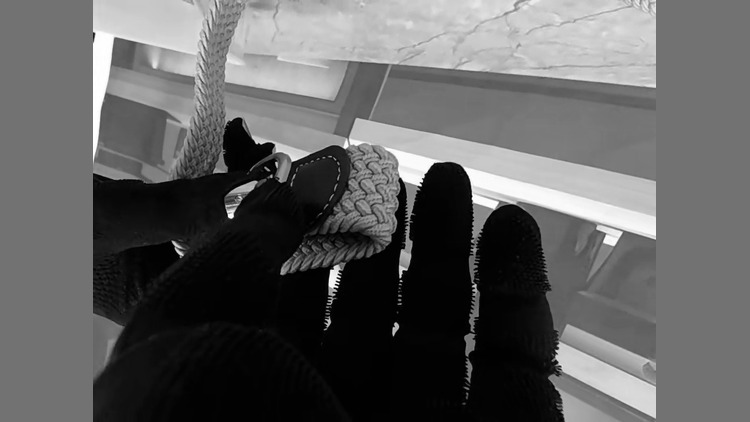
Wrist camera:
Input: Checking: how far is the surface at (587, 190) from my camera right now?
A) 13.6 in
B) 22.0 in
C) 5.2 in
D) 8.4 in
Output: A
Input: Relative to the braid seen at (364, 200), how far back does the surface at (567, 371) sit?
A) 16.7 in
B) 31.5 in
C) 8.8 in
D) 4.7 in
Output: C
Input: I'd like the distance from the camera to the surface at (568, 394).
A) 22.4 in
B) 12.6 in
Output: B
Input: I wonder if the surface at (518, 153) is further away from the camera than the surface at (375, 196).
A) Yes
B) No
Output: A
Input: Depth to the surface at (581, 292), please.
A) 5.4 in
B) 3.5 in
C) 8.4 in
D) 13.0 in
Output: D
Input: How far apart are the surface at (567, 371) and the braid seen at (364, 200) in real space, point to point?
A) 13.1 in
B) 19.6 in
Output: A
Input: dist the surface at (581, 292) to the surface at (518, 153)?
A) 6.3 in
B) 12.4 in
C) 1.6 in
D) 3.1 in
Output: A
